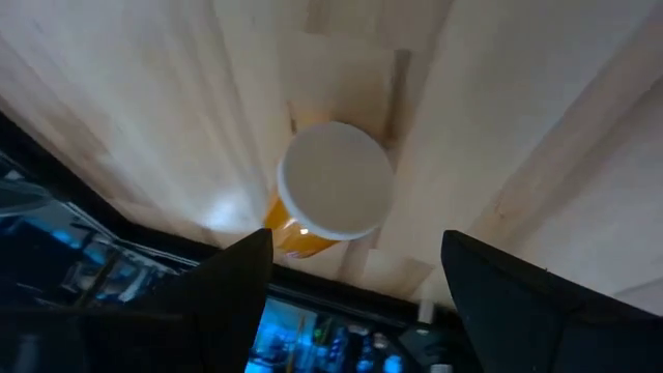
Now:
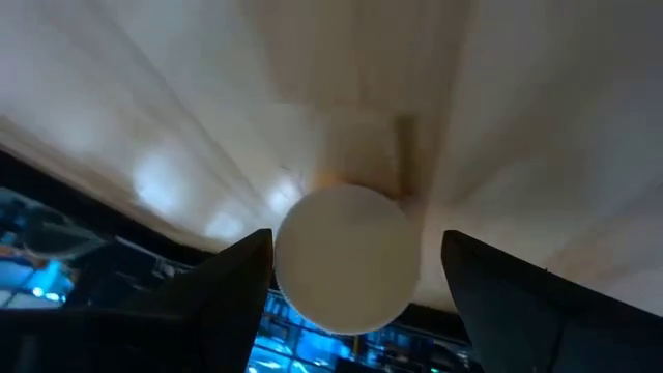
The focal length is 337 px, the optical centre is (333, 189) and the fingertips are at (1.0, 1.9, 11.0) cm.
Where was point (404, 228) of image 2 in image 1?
[385, 173]
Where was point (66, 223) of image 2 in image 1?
[11, 178]
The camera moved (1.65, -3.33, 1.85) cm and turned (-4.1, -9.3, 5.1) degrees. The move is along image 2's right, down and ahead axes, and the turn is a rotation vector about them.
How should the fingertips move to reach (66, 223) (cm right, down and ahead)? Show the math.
Match in image 1: (11, 178)
Lens distortion: small
Corrected for the turn = (11, 178) rotated by (4.1, 9.3, -5.1) degrees = (101, 180)
Shift in y = 180 - 223 = -43 px
Pixels from centre = 180 - 189 = -9 px
Depth = (focal length * move down - pixels from centre * move ahead) / shift = (337 * (-3.33) - (-9) * 1.85) / (-43) = (-1122.21 - (-16.65)) / (-43) = -1105.56 / (-43) = 25.7 cm
Right of the camera: about -20.7 cm
Down from the camera: about 2.6 cm
From the fingertips = (right, down, depth) - fingertips = (-20.7, 2.6, 25.7) - (1.0, 1.9, 11.0) = (-21.7, 0.7, 14.7) cm
Between the fingers? no
